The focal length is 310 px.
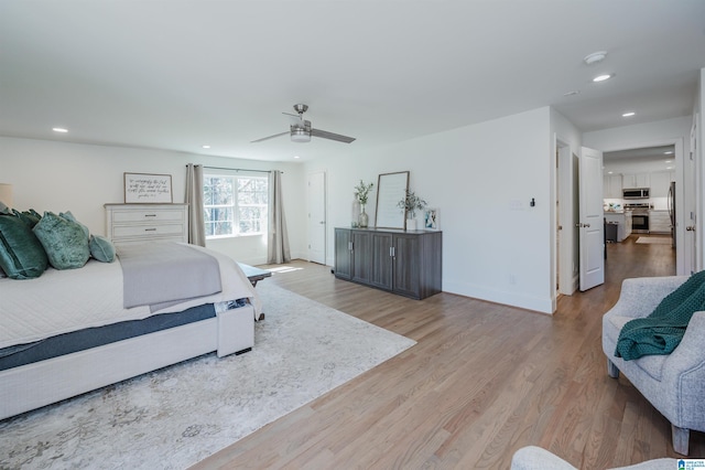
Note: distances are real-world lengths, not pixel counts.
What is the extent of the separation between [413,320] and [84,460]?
2767 mm

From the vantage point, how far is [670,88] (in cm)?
297

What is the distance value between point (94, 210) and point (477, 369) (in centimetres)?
596

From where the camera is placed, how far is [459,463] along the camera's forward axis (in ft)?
4.93

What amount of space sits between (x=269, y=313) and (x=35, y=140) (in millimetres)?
4479

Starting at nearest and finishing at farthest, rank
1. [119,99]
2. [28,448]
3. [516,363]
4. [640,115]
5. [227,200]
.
[28,448] → [516,363] → [119,99] → [640,115] → [227,200]

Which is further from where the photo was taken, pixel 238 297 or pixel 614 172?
pixel 614 172

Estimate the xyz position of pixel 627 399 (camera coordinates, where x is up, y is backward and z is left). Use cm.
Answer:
(-104, -195, -174)

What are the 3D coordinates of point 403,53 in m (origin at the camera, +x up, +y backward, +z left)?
(1.31, -2.22, -0.37)

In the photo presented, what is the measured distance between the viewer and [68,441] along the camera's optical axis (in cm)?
165

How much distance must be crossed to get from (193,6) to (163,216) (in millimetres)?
4558

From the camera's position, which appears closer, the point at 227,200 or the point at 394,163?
the point at 394,163

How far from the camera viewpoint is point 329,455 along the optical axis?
5.13ft

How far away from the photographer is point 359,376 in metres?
2.30

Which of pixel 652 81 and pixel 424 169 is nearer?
pixel 652 81

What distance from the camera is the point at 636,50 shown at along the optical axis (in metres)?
2.21

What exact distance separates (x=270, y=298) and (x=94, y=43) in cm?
311

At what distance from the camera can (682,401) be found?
145cm

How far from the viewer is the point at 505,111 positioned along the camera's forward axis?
3.61 m

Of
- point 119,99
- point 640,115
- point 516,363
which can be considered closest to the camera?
point 516,363

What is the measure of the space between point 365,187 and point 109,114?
150 inches

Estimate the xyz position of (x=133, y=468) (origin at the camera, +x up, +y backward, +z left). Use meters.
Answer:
(-1.11, -1.47, 1.04)

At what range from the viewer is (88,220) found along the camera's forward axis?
16.3ft
